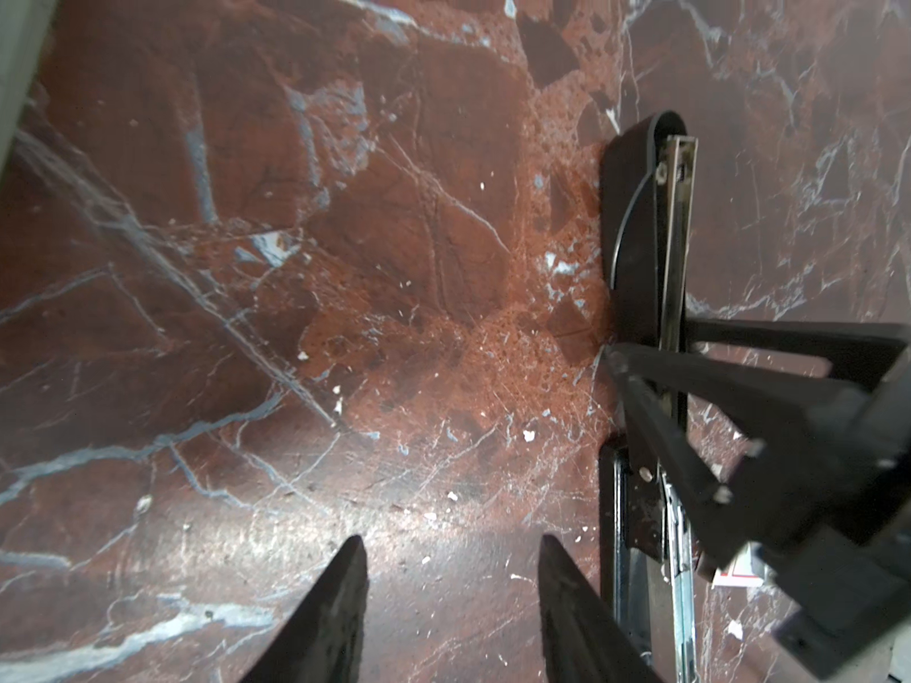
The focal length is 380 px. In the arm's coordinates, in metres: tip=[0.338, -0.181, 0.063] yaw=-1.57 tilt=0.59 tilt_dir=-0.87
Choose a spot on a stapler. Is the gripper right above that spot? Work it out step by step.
Stapler: pixel (639, 237)
Going straight down, the gripper lands at: (380, 473)
Error right in the image ~ 0.109 m
Error up in the image ~ 0.084 m
Image right, in the arm's axes = (cos(yaw), sin(yaw)) = (cos(-1.57), sin(-1.57)) = (0.001, -1.000)
Image up, in the arm's axes = (-sin(yaw), cos(yaw)) = (1.000, 0.001)
Move = error right * image right + error up * image up = 0.109 * (0.001, -1.000) + 0.084 * (1.000, 0.001) = (0.084, -0.109) m
Goal = tip + move = (0.338, -0.181) + (0.084, -0.109) = (0.422, -0.290) m
Length of the move = sqrt(0.084**2 + (-0.109)**2) = 0.138 m
Lined up (within 0.02 m)? 0.138 >= 0.02, so no
